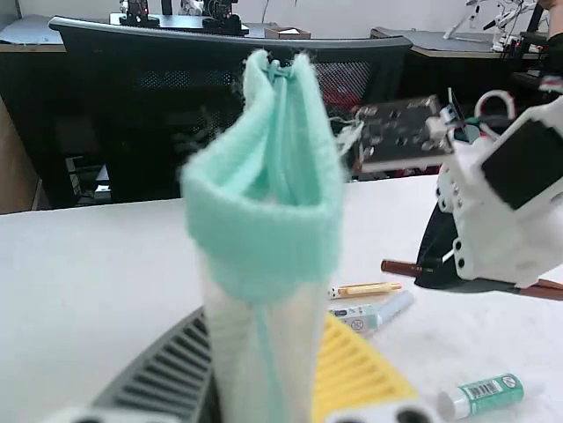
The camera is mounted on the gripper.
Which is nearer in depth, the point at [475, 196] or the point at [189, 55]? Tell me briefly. The point at [475, 196], it seems.
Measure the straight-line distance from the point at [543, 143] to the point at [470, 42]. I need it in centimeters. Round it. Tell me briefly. I'd say 221 cm.
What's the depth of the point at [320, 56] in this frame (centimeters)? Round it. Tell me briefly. That's 52 cm.
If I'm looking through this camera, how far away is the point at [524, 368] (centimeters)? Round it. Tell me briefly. Somewhere near 32 cm.
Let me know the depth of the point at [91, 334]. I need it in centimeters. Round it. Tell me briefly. It's roughly 32 cm from the lens.
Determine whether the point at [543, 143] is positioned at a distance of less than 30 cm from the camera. yes
